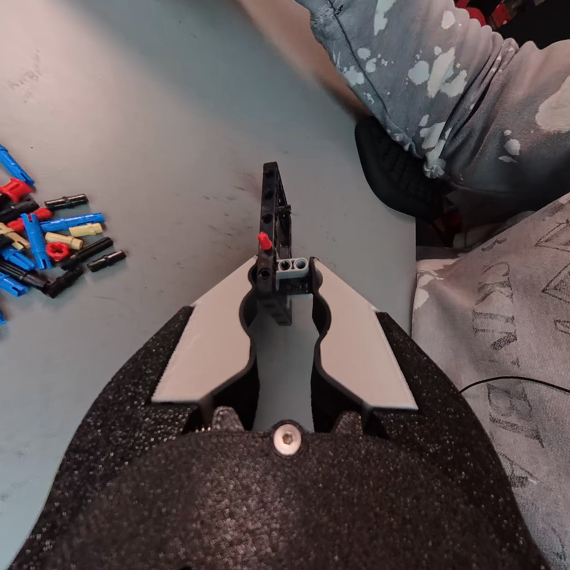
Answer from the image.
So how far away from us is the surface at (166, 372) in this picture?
7.0 centimeters

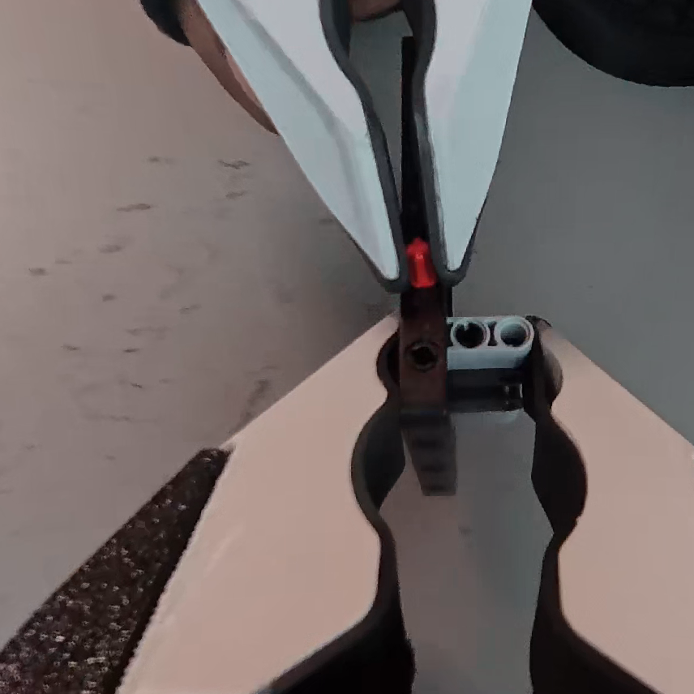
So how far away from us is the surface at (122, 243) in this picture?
18.3 centimeters

